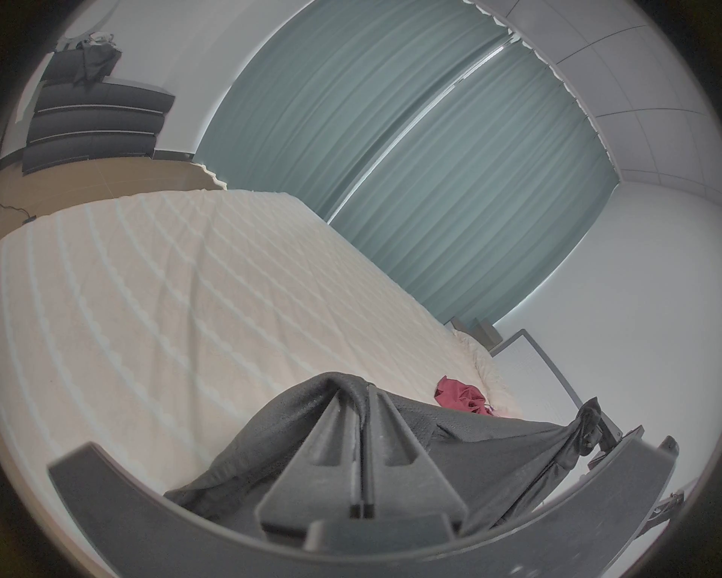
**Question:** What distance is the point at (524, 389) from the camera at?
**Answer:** 1.01 meters, roughly.

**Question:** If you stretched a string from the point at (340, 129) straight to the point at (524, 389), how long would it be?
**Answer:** 2.31 meters

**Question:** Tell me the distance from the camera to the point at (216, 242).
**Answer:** Maybe 0.42 meters.

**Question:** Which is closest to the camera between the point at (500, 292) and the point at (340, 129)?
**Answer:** It's the point at (340, 129).

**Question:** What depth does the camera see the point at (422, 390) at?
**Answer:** Close to 0.58 meters.

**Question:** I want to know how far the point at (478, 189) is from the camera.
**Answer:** Depth: 1.26 meters.

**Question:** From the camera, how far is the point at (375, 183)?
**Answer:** The point at (375, 183) sits about 1.35 meters away.

